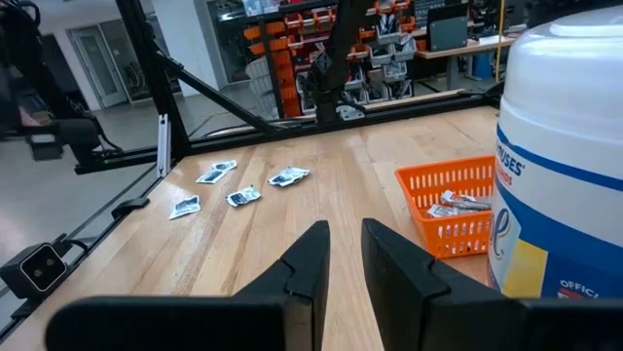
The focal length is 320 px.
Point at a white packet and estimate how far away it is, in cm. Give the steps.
Pixel: (247, 194)
Edge pixels: (228, 202), (256, 191)
Size in pixels = √((256 − 228)² + (202 − 191)²) = 30 px
Physical size ≈ 4.8 cm
Depth = focal length × physical size ÷ size in pixels = 320 × 4.8 ÷ 30 = 51.2 cm
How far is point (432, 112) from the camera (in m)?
0.72
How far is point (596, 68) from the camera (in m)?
0.09
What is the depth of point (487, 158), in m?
0.36
